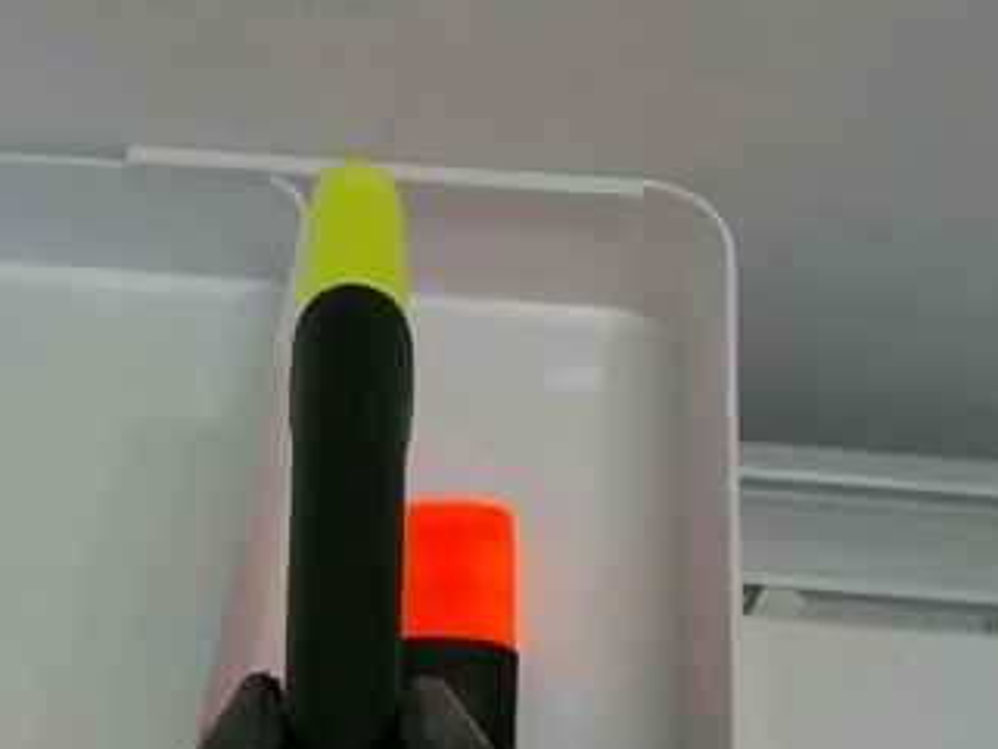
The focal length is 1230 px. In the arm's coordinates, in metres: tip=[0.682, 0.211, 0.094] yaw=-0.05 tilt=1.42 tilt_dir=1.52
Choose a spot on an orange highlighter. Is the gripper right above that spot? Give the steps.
Orange highlighter: pixel (458, 592)
Going straight down, the gripper lands at: (344, 708)
Gap right in the picture ≈ 0.019 m
Gap up in the picture ≈ 0.058 m
Picture right, in the arm's axes = (cos(yaw), sin(yaw)) = (cos(-0.05), sin(-0.05)) = (0.999, -0.050)
Picture up, in the arm's axes = (-sin(yaw), cos(yaw)) = (0.050, 0.999)
Move = gap right * picture right + gap up * picture up = 0.019 * (0.999, -0.050) + 0.058 * (0.050, 0.999) = (0.022, 0.057) m
Goal = tip + move = (0.682, 0.211) + (0.022, 0.057) = (0.704, 0.268) m
Distance to move = sqrt(0.022^2 + 0.057^2) = 0.061 m
Lined up (within 0.02 m)? 0.061 >= 0.02, so no
